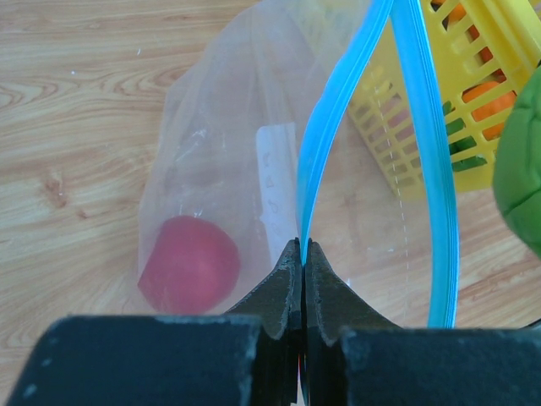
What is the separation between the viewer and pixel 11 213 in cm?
33.4

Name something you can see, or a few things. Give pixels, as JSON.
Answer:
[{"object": "teal-blue zipper", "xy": [333, 127]}]

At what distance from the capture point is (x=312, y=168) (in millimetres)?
125

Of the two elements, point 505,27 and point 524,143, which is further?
point 505,27

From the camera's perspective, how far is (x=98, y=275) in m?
0.336

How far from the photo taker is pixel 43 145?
0.351 meters

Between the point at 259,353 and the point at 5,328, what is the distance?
36.3cm

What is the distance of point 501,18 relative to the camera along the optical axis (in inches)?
7.26

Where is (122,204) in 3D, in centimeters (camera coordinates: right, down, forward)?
(-13.5, 0.1, 35.2)

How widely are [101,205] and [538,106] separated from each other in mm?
344

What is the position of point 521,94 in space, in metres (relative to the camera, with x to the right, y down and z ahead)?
(0.070, -0.030, 0.095)

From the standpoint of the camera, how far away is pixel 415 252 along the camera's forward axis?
395 millimetres

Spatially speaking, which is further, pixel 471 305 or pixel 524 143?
pixel 471 305

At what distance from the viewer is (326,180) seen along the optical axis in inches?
15.52

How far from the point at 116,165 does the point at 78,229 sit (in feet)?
0.219

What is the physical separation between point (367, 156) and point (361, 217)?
73 mm

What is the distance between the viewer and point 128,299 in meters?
0.336

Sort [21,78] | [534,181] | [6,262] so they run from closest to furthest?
[534,181] → [6,262] → [21,78]
